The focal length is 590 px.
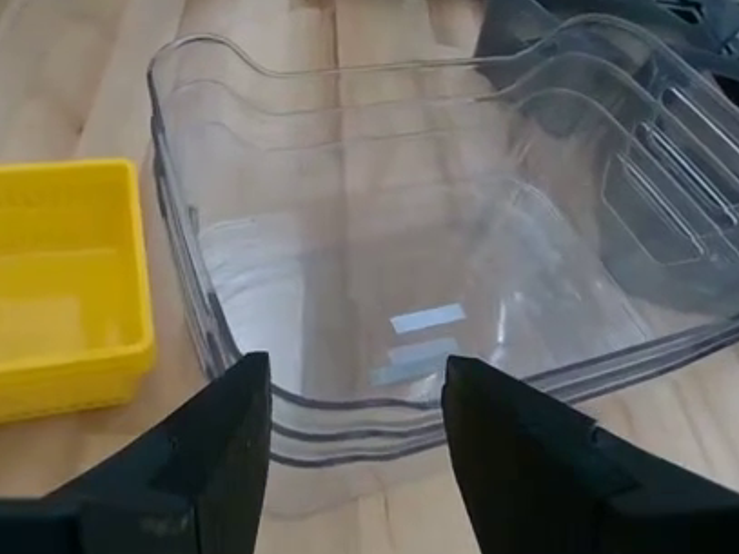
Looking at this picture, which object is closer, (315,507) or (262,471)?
(262,471)

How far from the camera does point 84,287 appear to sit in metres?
0.307

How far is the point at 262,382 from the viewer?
9.1 centimetres

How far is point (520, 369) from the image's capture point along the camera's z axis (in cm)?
35.5

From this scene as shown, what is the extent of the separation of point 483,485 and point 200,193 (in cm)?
32.5

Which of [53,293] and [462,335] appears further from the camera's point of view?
[462,335]

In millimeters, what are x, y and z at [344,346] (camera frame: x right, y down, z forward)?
(-15, 39, 335)

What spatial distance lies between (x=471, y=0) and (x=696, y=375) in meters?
0.422

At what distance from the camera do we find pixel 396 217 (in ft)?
1.329

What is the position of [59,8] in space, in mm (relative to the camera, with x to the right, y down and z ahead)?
(-259, -225, 461)

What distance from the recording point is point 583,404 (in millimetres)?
349

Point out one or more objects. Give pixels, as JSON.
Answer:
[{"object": "clear baskets", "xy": [494, 235]}]

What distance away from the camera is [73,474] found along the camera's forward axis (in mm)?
258

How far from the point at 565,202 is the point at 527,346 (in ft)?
0.444

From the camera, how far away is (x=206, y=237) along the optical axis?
14.04 inches

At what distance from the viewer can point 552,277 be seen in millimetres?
405

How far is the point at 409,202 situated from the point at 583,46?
0.155 metres

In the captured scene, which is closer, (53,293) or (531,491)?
(531,491)
